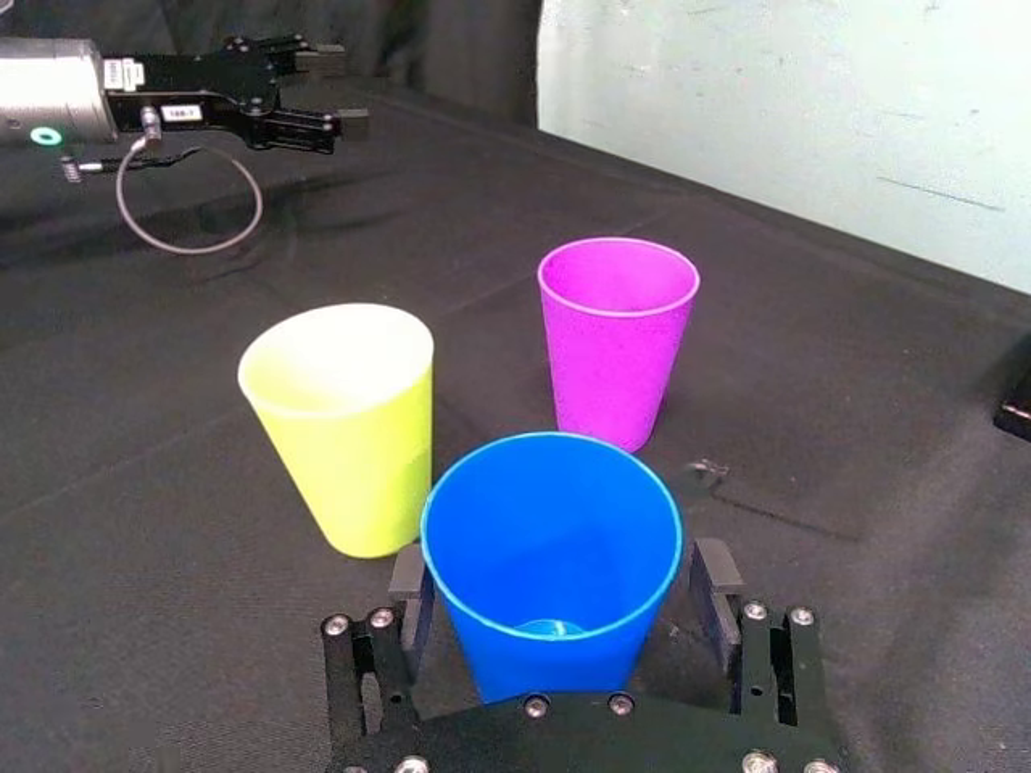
The length of the yellow-green cup @ (339, 377) is what?
[A] 9.0 centimetres
[B] 15.9 centimetres
[C] 27.8 centimetres
[A] 9.0 centimetres
I'd like the distance from the camera to the yellow-green cup @ (339, 377).
[A] 24.0 centimetres
[B] 10.9 centimetres
[C] 16.2 centimetres
[D] 35.6 centimetres
[A] 24.0 centimetres
Teleop here, how wide is the yellow-green cup @ (339, 377) so I can set the jaws?
[A] 5.4 centimetres
[B] 2.5 centimetres
[A] 5.4 centimetres
From the camera, how far is the blue cup @ (553, 535)?
[A] 76.6 centimetres
[B] 19.1 centimetres
[C] 38.2 centimetres
[B] 19.1 centimetres
Find the real distance, not the image one, between the blue cup @ (553, 535) and the yellow-green cup @ (339, 377).
[A] 20.5 centimetres
[B] 10.5 centimetres
[B] 10.5 centimetres
